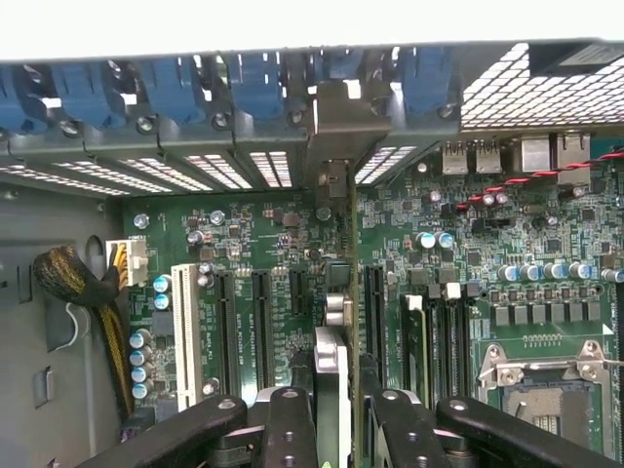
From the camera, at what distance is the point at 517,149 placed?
0.191 meters

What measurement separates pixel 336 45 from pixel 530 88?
0.097 m

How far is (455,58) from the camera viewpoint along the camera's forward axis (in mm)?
95

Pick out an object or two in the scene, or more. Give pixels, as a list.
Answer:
- gpu (335, 321)

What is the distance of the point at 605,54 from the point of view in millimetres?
77

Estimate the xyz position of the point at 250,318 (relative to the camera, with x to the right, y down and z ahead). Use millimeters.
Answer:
(-34, 44, 212)

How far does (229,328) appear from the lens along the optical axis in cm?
21.0

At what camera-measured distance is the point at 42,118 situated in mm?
97

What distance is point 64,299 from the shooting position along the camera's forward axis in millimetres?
147

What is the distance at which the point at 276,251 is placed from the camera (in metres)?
0.213

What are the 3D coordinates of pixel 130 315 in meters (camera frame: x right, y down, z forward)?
(-0.100, 0.042, 0.211)

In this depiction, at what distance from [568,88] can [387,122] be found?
0.075 meters

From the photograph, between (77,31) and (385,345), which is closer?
(77,31)

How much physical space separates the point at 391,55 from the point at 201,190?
0.130 m

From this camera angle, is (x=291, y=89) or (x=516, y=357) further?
(x=516, y=357)

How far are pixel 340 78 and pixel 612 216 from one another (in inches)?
8.04

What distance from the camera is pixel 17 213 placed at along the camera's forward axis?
14.2 cm

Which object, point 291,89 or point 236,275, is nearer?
point 291,89
